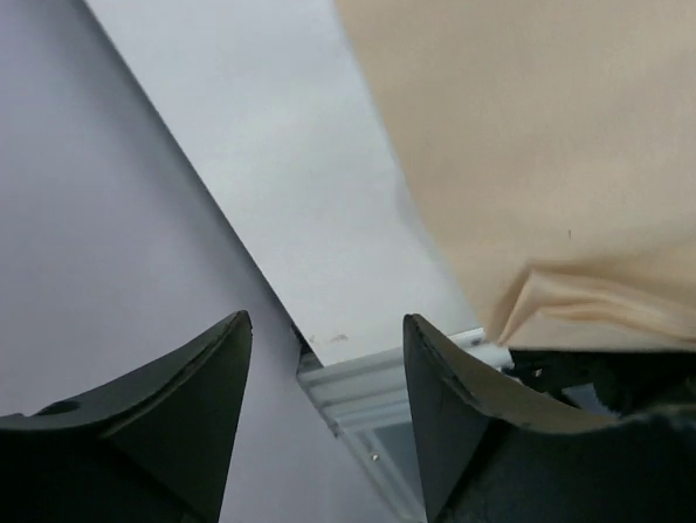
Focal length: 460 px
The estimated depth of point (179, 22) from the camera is 0.281 m.
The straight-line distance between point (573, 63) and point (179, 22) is 0.234 m.
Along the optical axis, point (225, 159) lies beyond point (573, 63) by 0.063 m.
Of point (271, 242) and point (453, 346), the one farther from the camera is point (271, 242).
